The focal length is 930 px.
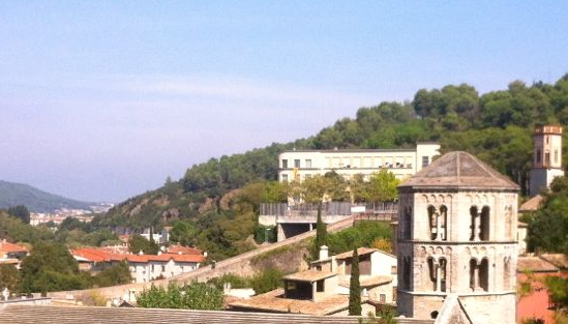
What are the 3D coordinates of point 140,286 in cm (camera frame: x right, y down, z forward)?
(-768, 673, 5048)

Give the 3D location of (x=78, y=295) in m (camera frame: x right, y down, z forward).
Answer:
(-10.44, 6.87, 48.16)

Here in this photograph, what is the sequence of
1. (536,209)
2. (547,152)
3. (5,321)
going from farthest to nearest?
1. (547,152)
2. (536,209)
3. (5,321)

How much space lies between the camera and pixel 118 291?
1939 inches

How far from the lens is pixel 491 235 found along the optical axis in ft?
91.3

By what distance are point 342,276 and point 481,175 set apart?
47.6 feet

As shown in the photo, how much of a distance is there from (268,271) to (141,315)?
28814 millimetres

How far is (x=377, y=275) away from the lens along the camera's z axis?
4617cm

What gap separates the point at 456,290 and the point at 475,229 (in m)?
1.99

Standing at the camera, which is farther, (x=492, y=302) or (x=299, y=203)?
(x=299, y=203)

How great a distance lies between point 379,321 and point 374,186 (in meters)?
62.1

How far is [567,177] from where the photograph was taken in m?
4.90

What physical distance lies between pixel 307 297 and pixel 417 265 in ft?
39.7

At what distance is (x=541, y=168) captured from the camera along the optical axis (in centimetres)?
7300

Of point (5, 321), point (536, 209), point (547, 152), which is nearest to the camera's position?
point (5, 321)

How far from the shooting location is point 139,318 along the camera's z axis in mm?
26154

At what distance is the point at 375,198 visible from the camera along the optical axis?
7830 centimetres

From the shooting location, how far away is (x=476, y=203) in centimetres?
2778

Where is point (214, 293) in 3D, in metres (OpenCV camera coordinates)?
(-3.09, 5.94, 41.86)

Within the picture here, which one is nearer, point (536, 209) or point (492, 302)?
point (492, 302)

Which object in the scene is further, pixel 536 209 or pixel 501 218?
pixel 536 209

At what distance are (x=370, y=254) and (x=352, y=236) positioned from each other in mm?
10516

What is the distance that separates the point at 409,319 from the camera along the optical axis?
23793mm
